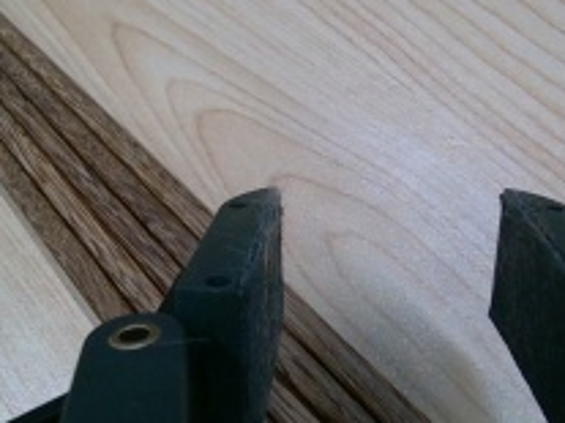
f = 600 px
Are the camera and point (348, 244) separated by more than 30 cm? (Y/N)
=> N
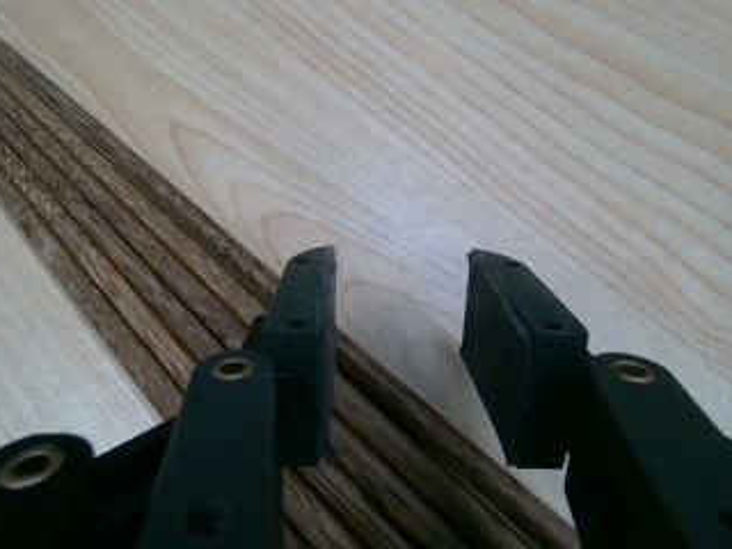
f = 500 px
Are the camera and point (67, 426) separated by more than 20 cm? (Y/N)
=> N
